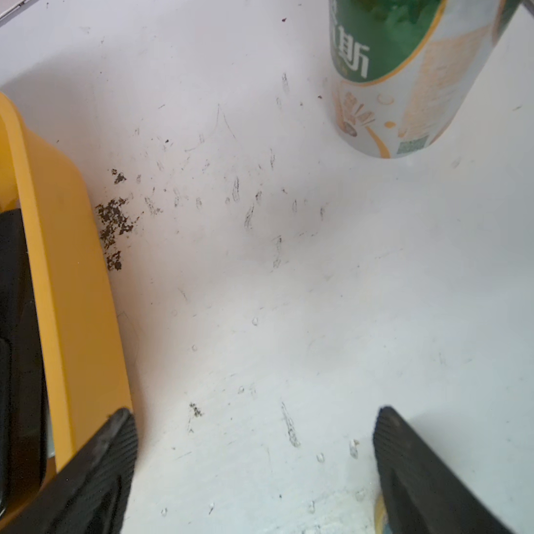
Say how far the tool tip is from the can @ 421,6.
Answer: 122 millimetres
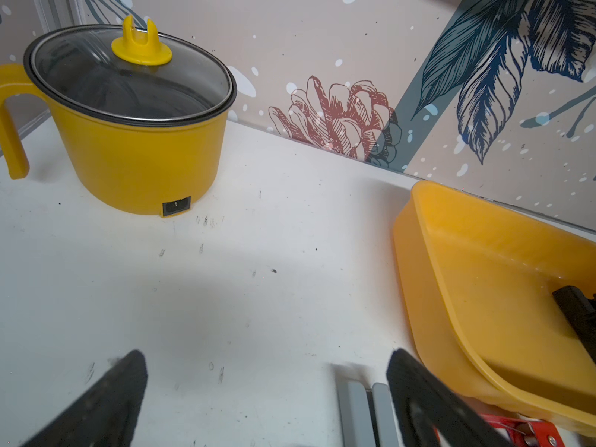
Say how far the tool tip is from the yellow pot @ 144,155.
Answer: 187 millimetres
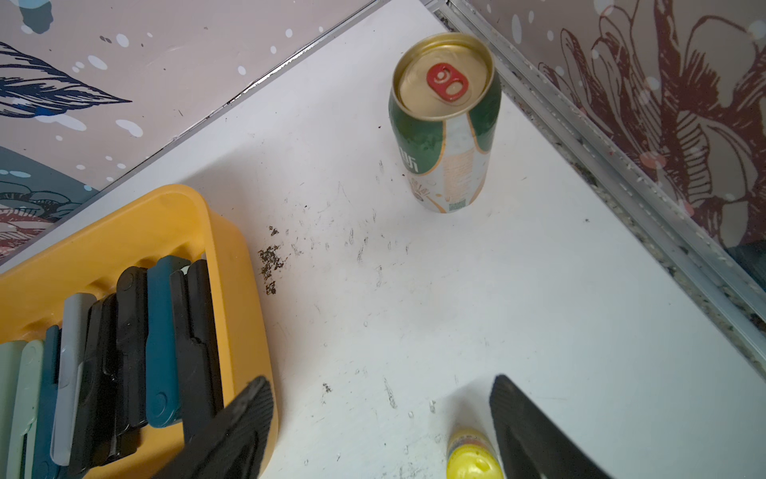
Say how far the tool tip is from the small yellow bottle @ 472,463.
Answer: 114 millimetres
